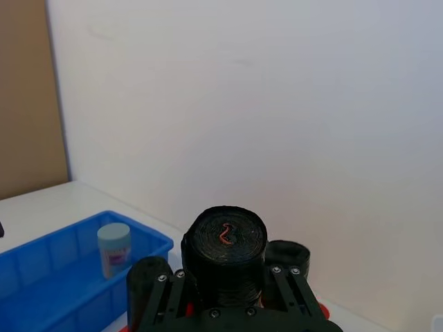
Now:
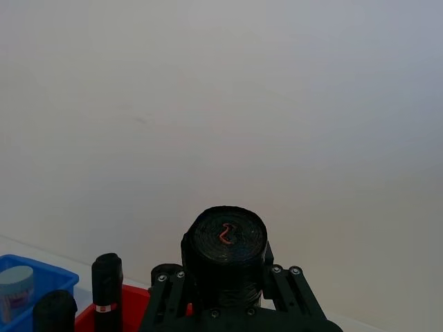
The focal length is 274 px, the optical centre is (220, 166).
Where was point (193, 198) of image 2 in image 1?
[311, 162]
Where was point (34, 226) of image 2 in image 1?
[132, 186]
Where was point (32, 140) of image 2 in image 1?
[130, 97]
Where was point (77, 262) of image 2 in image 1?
[172, 227]
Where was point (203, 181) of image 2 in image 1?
[328, 138]
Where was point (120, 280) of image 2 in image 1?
hidden
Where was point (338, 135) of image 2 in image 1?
out of view
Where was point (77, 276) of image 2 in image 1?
[171, 241]
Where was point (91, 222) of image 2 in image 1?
[185, 185]
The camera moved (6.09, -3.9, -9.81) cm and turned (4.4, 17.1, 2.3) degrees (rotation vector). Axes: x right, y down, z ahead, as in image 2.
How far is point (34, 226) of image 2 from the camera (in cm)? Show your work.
Same point in image 1: (132, 186)
Lens distortion: small
With the camera's turn undone = (132, 186) rotated by (-4.4, -17.1, -2.3) degrees = (29, 218)
Disparity in y = 218 − 226 = -8 px, too small to triangulate
Estimated depth ≈ 67.3 cm
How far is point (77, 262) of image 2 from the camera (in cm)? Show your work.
Same point in image 1: (172, 227)
Lens distortion: small
With the camera's turn undone = (172, 227) rotated by (-4.4, -17.1, -2.3) degrees = (81, 261)
Disparity in x = 81 − 77 = 4 px, too small to triangulate
Estimated depth ≈ 64.8 cm
